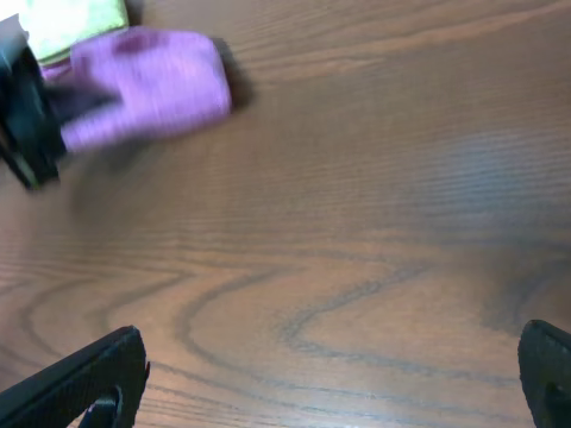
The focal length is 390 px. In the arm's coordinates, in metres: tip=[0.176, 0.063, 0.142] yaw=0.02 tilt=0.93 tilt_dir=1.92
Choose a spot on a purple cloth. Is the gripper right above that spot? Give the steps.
Purple cloth: pixel (156, 67)
Going straight down, the gripper lands at: (428, 375)
Offset right in the picture: about -0.208 m
Offset up in the picture: about 0.260 m
Picture right, in the arm's axes = (cos(yaw), sin(yaw)) = (cos(0.02), sin(0.02)) = (1.000, 0.020)
Picture up, in the arm's axes = (-sin(yaw), cos(yaw)) = (-0.020, 1.000)
Move = offset right * picture right + offset up * picture up = -0.208 * (1.000, 0.020) + 0.260 * (-0.020, 1.000) = (-0.213, 0.256) m
Target = tip + move = (0.176, 0.063) + (-0.213, 0.256) = (-0.037, 0.319) m
Length of the move = sqrt((-0.213)^2 + 0.256^2) = 0.333 m
Lined up (within 0.02 m)? 0.333 >= 0.02, so no
